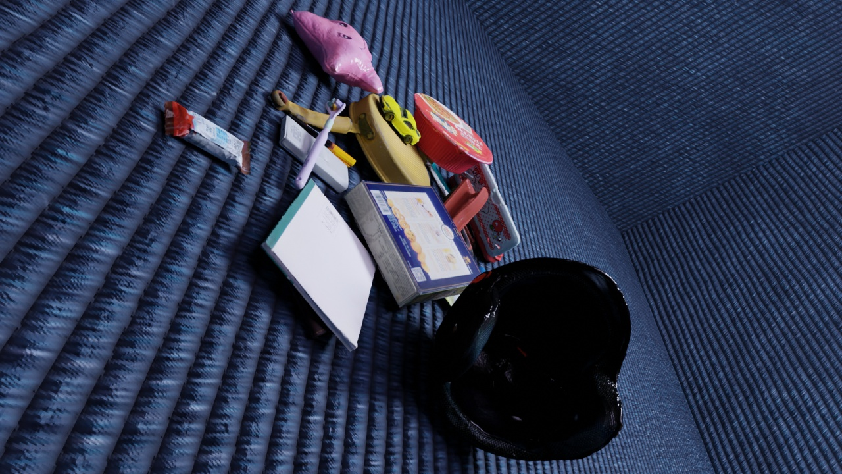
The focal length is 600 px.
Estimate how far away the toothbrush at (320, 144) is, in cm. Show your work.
Edge pixels: (339, 99), (295, 184)
Real size parallel to the image plane: about 12.6 cm
Apparent size = sqrt((339 - 295)^2 + (184 - 99)^2) = 96 px
Depth = focal length * real size / apparent size = 600 * 12.6 / 96 = 78.8 cm
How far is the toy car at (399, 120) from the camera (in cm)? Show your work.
Edge pixels: (381, 95), (418, 141)
Real size parallel to the image plane: about 9.9 cm
Apparent size = sqrt((418 - 381)^2 + (141 - 95)^2) = 59 px
Depth = focal length * real size / apparent size = 600 * 9.9 / 59 = 100.7 cm
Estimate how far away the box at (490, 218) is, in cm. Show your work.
Edge pixels: (467, 170), (504, 253)
Real size parallel to the image plane: about 18.6 cm
Apparent size = sqrt((504 - 467)^2 + (253 - 170)^2) = 91 px
Depth = focal length * real size / apparent size = 600 * 18.6 / 91 = 122.6 cm
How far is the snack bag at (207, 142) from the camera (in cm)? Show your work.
Edge pixels: (164, 114), (249, 158)
Real size parallel to the image plane: about 10.1 cm
Apparent size = sqrt((249 - 164)^2 + (158 - 114)^2) = 96 px
Depth = focal length * real size / apparent size = 600 * 10.1 / 96 = 63.1 cm
